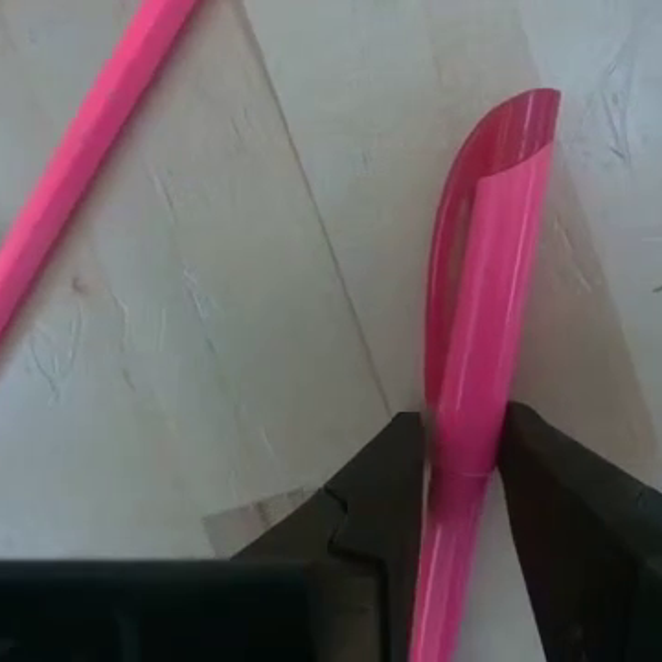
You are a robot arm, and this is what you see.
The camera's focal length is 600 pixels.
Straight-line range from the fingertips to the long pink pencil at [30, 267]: 8 cm.
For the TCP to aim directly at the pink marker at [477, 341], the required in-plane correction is 0 cm right and 2 cm up.
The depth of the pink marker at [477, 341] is 9 cm.
